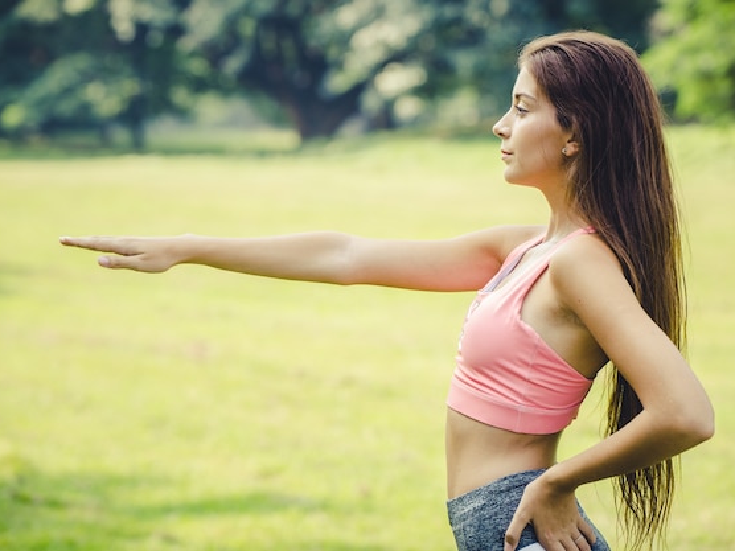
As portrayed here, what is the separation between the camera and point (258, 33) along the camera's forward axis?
120ft

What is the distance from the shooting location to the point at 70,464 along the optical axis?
5.18 meters

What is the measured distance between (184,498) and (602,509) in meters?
2.02

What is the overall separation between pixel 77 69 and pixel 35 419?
3135cm

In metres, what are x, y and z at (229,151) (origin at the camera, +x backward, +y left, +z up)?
(-33.40, 4.75, 4.27)

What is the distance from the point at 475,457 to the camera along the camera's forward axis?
1819mm

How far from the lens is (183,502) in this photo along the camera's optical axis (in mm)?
4690

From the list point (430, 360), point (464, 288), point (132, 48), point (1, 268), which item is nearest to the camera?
point (464, 288)

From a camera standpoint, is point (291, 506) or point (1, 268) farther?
point (1, 268)

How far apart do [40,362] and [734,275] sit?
7.69 m

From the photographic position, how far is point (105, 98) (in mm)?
34949

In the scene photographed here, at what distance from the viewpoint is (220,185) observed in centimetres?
2107

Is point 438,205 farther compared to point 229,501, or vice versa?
point 438,205

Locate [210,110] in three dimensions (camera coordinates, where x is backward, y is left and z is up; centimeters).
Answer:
(-7326, 1180, 1245)

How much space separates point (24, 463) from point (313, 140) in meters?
32.4

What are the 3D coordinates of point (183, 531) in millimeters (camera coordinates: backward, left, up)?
(-4290, 813, -1131)

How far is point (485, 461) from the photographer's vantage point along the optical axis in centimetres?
181

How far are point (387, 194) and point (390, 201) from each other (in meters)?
1.19

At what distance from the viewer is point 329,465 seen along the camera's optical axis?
5256 mm

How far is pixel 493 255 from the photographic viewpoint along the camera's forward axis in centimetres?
215

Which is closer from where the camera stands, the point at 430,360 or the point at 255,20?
the point at 430,360

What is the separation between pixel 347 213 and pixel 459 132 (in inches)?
512

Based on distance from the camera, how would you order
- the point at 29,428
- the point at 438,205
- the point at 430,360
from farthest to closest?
1. the point at 438,205
2. the point at 430,360
3. the point at 29,428
